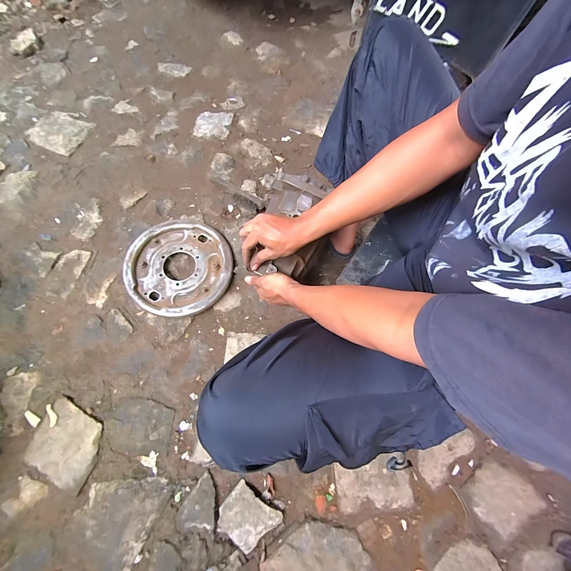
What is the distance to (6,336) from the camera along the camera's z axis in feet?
2.31

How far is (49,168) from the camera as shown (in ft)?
2.90

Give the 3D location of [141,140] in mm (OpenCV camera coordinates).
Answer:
(-523, -526, 952)

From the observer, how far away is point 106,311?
0.74 m

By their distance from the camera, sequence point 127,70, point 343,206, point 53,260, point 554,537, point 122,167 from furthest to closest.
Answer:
point 127,70 > point 122,167 > point 53,260 > point 554,537 > point 343,206

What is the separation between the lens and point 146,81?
3.433 feet

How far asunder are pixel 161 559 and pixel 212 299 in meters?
0.57

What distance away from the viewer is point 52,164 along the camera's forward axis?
88.8 centimetres

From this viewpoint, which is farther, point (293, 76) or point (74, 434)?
point (293, 76)

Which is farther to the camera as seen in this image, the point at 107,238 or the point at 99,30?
the point at 99,30

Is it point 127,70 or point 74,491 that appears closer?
point 74,491

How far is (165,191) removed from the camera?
2.921ft

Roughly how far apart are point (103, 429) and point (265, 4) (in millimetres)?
1796

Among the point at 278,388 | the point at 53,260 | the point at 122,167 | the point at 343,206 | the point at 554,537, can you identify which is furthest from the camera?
the point at 122,167

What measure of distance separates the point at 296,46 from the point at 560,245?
1.41 meters

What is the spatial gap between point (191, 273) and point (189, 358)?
254mm

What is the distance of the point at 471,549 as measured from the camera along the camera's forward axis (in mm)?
565

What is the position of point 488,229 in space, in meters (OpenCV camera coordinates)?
(0.213, -0.059, 0.276)

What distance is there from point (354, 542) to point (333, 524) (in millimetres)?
55

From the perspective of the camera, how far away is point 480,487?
0.61m

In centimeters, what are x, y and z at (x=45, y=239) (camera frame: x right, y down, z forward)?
(-73.8, -14.0, 80.9)

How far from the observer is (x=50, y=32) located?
1.11m

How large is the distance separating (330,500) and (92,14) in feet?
6.65
